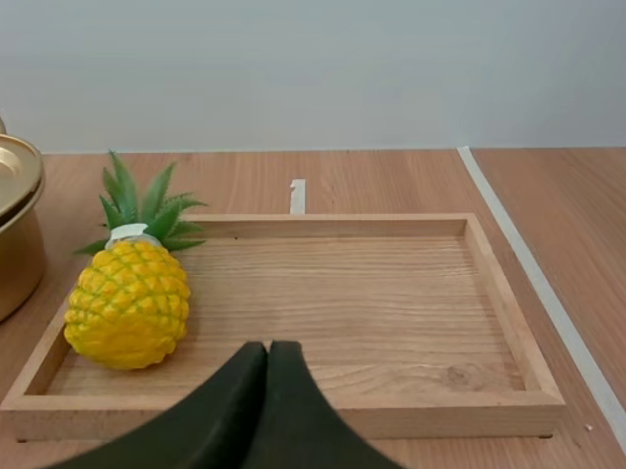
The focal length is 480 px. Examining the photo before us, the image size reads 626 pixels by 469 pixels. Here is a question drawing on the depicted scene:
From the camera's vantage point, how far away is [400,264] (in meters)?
0.33

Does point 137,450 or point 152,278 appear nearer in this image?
point 137,450

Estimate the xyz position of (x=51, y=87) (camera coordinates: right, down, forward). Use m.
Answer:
(-0.241, -0.136, 0.447)

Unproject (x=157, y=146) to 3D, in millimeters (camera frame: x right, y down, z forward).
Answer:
(-155, -88, 484)

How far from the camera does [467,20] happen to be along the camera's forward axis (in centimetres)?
41.1

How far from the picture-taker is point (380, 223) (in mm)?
345

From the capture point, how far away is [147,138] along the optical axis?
0.48 metres

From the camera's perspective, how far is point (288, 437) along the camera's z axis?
0.225ft

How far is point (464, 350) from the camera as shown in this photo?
265 millimetres

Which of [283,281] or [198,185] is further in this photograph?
[198,185]

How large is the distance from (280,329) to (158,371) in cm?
7.0

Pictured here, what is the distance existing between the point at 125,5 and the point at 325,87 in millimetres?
183

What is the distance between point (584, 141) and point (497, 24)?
0.531 feet

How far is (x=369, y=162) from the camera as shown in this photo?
46.4 centimetres

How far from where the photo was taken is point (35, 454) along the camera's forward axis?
9.12 inches

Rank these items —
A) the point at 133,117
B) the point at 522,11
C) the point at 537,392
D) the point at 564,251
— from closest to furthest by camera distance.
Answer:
the point at 537,392 → the point at 564,251 → the point at 522,11 → the point at 133,117

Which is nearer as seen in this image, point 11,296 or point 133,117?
point 11,296

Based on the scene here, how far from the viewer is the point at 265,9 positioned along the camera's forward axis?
1.330 feet

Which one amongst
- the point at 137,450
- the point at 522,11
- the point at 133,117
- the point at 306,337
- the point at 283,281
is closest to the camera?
the point at 137,450

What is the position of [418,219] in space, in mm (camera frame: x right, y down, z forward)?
(76, -11, 344)

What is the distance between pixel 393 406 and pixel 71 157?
0.41 m

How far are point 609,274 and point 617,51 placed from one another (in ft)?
0.75

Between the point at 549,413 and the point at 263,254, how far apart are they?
0.653ft
